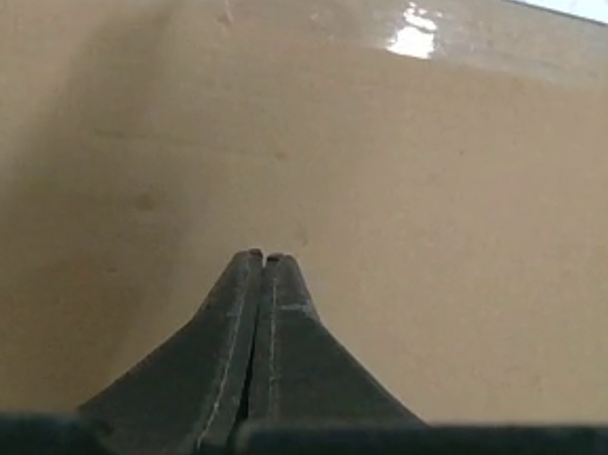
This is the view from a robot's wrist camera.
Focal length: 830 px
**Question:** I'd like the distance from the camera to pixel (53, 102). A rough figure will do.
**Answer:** Roughly 0.18 m from the viewpoint.

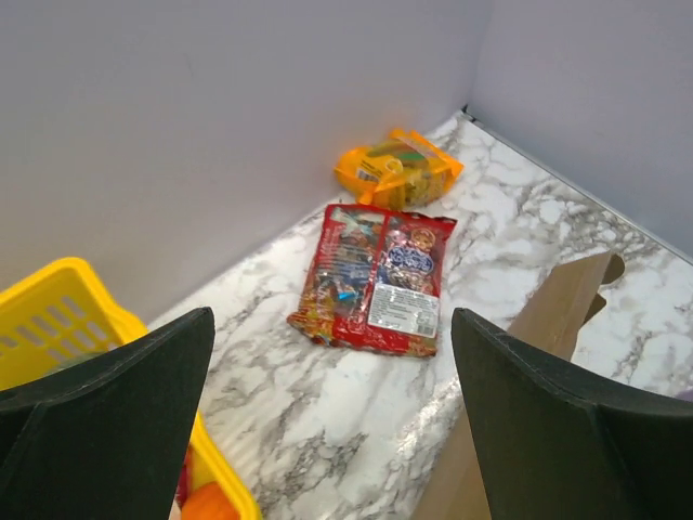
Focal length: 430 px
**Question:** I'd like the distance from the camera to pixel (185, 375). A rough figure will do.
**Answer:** Roughly 0.12 m from the viewpoint.

